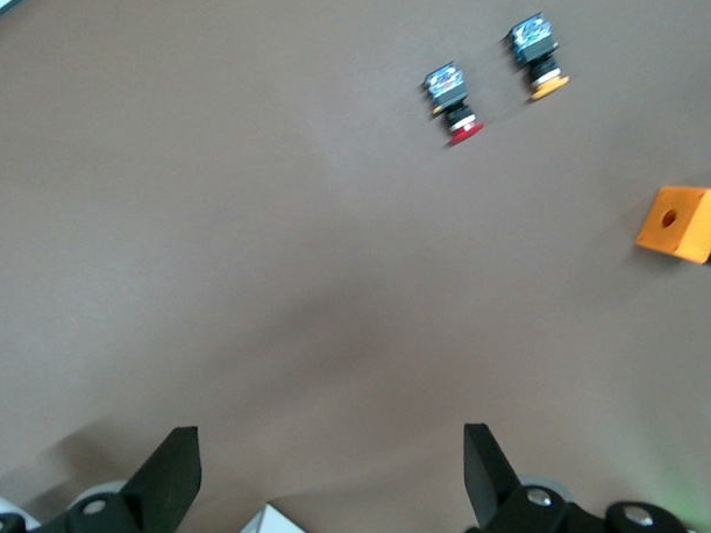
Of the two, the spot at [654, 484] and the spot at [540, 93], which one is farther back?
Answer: the spot at [654, 484]
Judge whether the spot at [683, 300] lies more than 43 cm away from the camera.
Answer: yes
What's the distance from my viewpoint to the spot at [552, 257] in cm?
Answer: 54.2 cm
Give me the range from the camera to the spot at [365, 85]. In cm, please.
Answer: 50.6 cm
